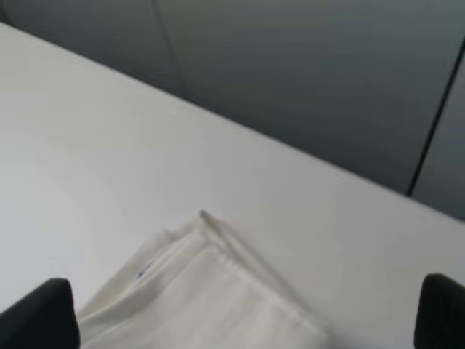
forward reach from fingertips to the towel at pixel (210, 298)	17.2 centimeters.
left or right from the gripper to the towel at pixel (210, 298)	Left.
